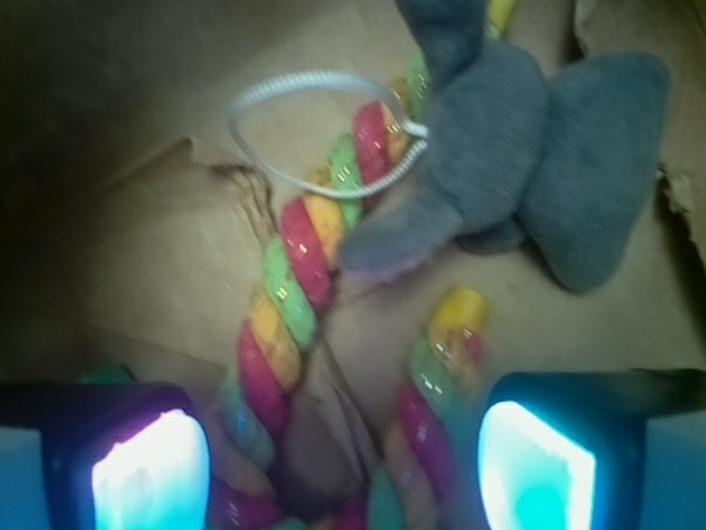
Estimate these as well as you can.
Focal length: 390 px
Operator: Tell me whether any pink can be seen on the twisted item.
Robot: Yes, pink strands are part of the twist.
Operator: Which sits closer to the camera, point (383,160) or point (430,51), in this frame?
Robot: Point (430,51)
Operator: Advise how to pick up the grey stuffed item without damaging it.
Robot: Grip its soft body gently rather than pulling on the thin cord.
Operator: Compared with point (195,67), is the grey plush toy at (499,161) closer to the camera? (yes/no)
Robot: Yes
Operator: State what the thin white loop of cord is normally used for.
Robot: Hanging or attaching an item
